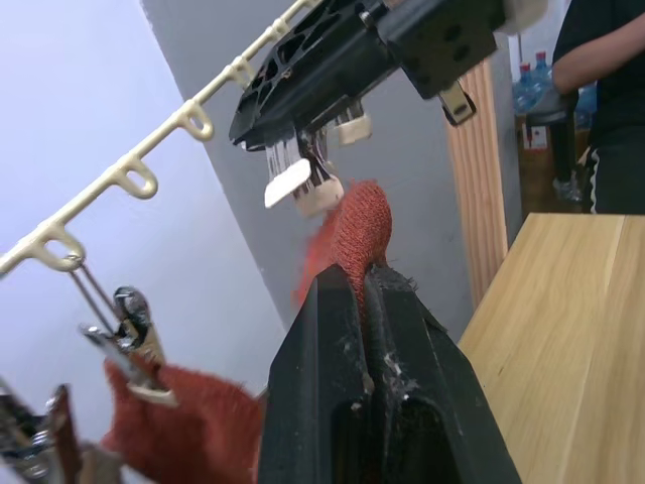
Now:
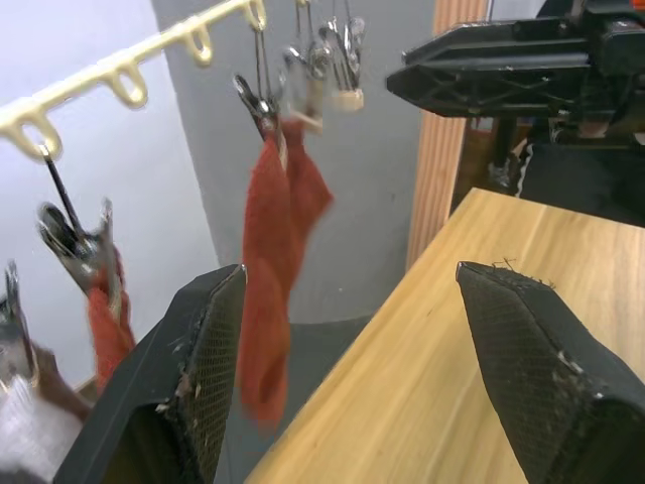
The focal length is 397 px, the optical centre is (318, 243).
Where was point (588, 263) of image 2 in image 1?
out of view
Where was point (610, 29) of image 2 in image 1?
moved
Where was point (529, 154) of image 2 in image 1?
[596, 161]
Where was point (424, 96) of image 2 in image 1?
moved
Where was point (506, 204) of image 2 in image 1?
[573, 223]
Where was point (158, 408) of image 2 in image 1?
on the gripper
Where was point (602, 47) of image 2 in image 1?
moved
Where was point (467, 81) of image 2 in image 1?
moved
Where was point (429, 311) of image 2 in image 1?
[500, 366]
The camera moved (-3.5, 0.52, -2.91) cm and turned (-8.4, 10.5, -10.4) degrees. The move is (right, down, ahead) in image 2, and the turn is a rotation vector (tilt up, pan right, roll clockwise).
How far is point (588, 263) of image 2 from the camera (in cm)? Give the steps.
In image 1: out of view, so can't triangulate
Estimated depth: about 40.9 cm
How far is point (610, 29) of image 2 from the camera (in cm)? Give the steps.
In image 1: it moved, so can't triangulate
Estimated depth: about 11.5 cm
